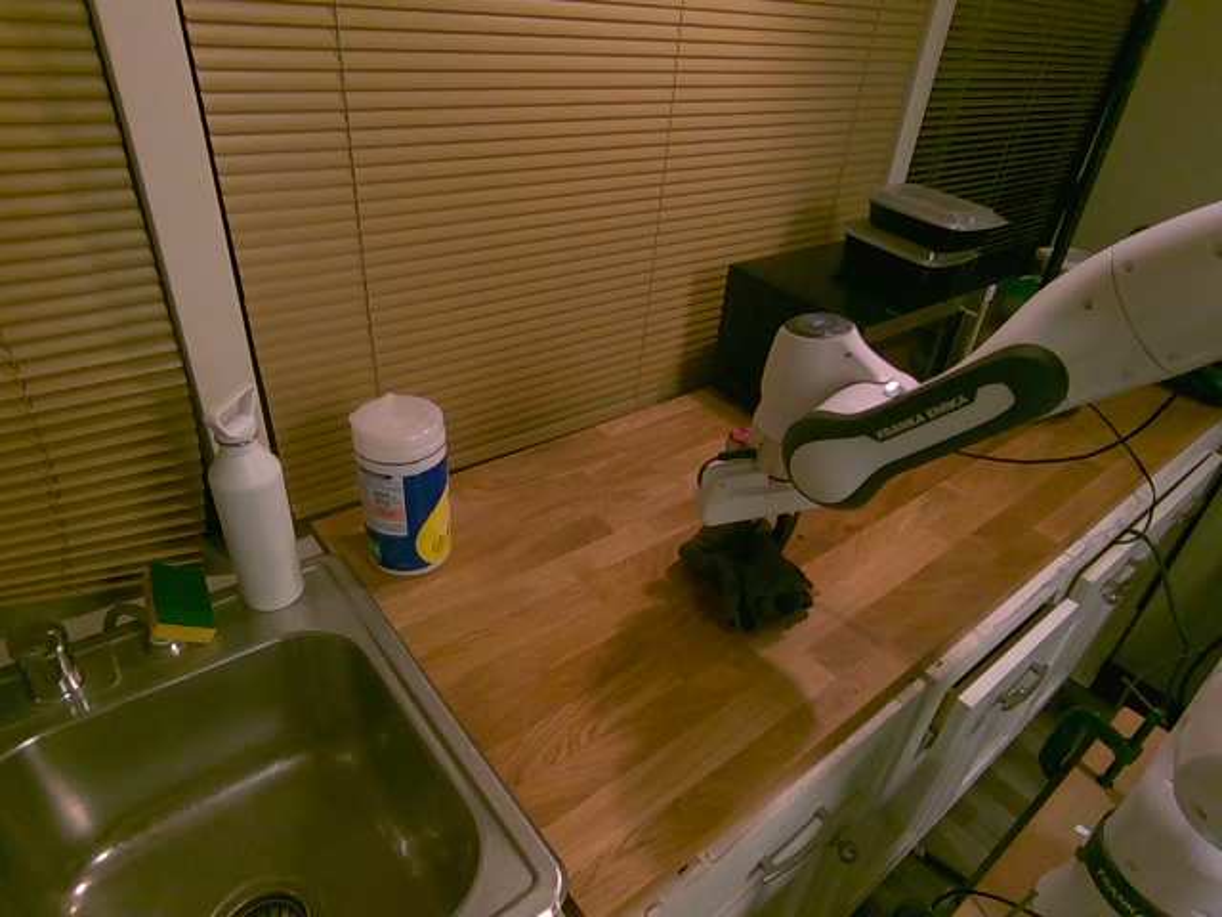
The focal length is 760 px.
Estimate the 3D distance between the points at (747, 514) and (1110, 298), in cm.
44.4
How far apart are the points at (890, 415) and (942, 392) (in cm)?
4.7
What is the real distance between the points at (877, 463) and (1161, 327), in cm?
22.4
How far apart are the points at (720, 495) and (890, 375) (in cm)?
22.8
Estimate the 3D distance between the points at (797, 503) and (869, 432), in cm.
26.6
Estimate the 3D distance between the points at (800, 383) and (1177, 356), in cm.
31.1
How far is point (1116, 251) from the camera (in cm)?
55.9
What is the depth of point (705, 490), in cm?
87.5
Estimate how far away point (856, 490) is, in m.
0.686
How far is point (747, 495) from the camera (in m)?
0.880
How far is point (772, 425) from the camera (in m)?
0.821
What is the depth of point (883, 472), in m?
0.666
